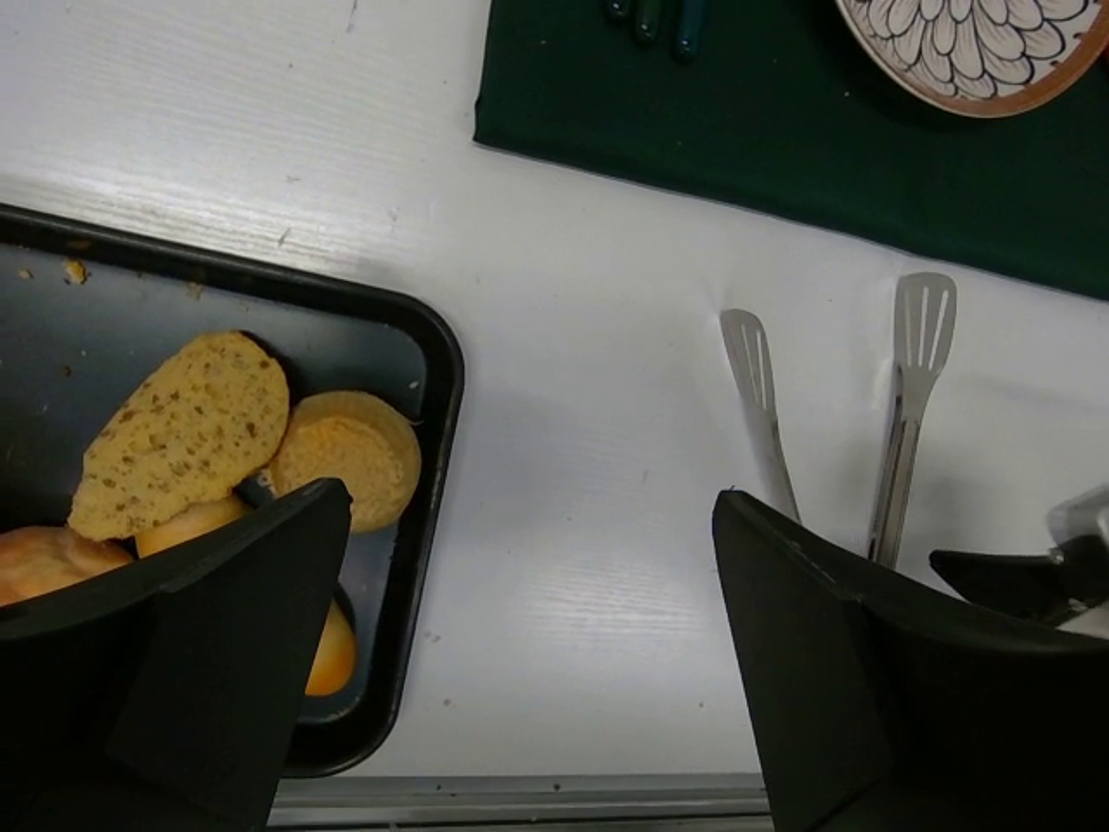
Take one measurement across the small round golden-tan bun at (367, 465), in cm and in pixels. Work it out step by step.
Physical size ≈ 6.0 cm
Edges: (289, 427), (415, 489)
Size in the image = √((415 − 289)² + (489 − 427)²) = 140 px
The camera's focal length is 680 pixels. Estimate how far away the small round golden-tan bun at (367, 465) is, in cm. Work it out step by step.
Distance from the camera = focal length × physical size ÷ size in the image = 680 × 6.0 ÷ 140 = 29.1 cm
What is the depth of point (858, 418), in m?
0.406
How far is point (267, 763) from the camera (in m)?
0.110
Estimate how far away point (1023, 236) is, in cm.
40.4
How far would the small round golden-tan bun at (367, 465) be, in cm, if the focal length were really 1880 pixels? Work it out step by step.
Distance from the camera = focal length × physical size ÷ size in the image = 1880 × 6.0 ÷ 140 = 80.6 cm
